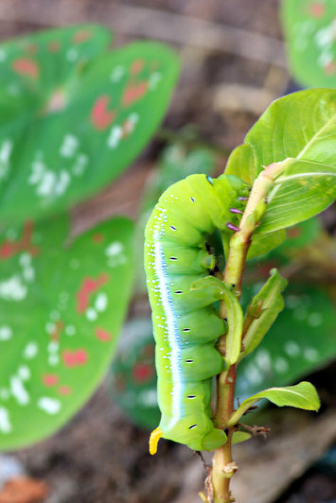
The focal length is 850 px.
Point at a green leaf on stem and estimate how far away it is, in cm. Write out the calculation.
Pixel: (282, 399)
Edges: (233, 413), (316, 392)
Apparent size = sqrt((316 - 233)**2 + (413 - 392)**2) = 86 px
True size ~ 2.0 cm
Depth = focal length * true size / apparent size = 850 * 2.0 / 86 = 19.8 cm
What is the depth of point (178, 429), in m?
0.215
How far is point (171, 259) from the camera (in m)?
0.219
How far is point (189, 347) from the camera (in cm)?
21.5
